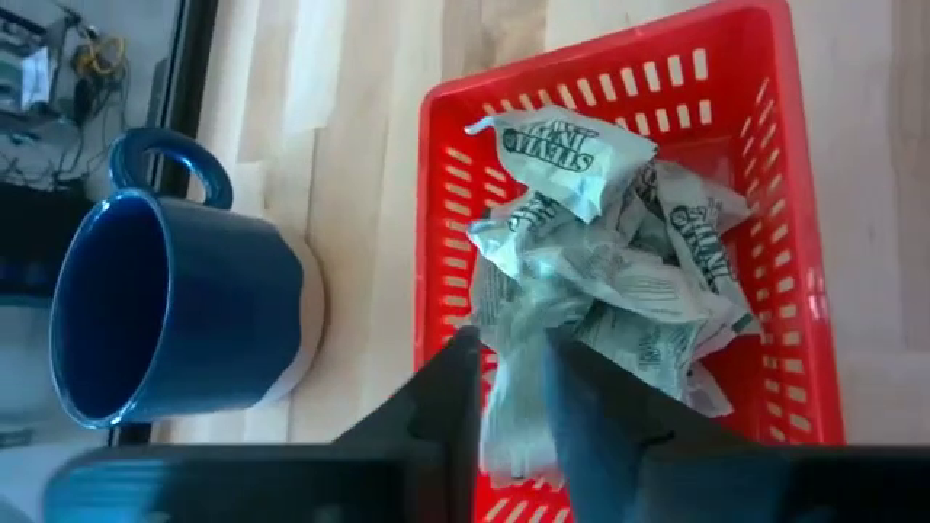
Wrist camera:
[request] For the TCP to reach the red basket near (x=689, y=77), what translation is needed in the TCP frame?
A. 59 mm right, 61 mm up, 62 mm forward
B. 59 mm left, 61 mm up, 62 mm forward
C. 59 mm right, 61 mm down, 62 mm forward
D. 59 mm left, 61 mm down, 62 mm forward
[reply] A.
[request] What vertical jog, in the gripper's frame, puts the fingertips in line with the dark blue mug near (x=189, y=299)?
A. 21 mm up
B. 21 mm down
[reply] B.
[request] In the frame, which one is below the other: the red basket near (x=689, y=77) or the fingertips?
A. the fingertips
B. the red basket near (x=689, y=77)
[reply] A.
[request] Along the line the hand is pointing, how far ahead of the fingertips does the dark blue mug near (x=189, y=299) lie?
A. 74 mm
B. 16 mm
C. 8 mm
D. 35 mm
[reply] A.
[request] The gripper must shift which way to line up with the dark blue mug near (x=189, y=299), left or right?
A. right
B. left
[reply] B.
